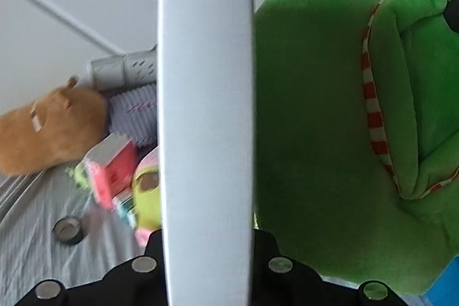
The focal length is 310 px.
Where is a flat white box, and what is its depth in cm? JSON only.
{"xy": [207, 111], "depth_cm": 5.2}
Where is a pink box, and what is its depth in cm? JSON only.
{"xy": [110, 162], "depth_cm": 50.2}
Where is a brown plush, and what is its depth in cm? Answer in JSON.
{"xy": [47, 132], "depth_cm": 55.4}
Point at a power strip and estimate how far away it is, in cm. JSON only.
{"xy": [123, 66], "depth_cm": 69.4}
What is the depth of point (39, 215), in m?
0.53
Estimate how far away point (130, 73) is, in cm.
70.9
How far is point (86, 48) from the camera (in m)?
0.65
